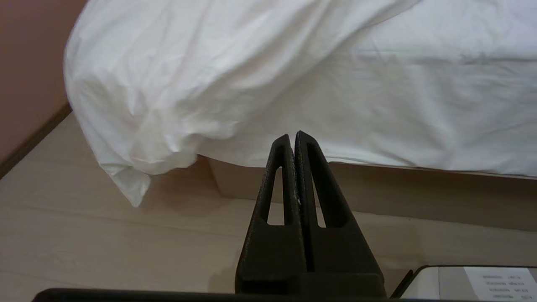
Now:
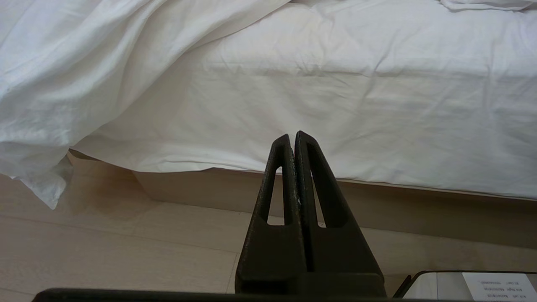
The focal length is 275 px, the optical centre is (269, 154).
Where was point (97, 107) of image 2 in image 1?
[266, 97]
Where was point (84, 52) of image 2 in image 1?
[279, 37]
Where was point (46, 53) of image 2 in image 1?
[244, 39]
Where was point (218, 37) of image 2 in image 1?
[373, 24]
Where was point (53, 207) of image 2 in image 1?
[136, 204]
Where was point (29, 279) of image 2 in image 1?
[111, 277]
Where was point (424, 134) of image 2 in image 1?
out of view
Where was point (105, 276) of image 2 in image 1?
[189, 274]
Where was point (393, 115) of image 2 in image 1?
out of view
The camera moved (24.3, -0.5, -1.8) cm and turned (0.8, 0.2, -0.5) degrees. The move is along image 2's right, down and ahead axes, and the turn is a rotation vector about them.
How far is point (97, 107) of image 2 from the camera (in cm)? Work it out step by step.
In image 1: (266, 97)
Lens distortion: small
Corrected for the turn = (266, 97) rotated by (-0.8, -0.2, 0.5) degrees = (266, 101)
Shift in x = 266 - 97 = 169 px
Pixels from centre = 266 - 269 = -3 px
Depth = (focal length · move right - pixels from centre · move ahead) / shift = (275 · 24.3 - (-3) · (-1.8)) / 169 = (6682.5 - 5.4) / 169 = 6677.1 / 169 = 39.5 cm
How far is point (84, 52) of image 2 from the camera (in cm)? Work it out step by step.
In image 1: (279, 37)
Lens distortion: small
Corrected for the turn = (279, 37) rotated by (-0.8, -0.2, 0.5) degrees = (279, 42)
Shift in x = 279 - 84 = 195 px
Pixels from centre = 279 - 269 = 10 px
Depth = (focal length · move right - pixels from centre · move ahead) / shift = (275 · 24.3 - 10 · (-1.8)) / 195 = (6682.5 - (-18)) / 195 = 6700.5 / 195 = 34.4 cm
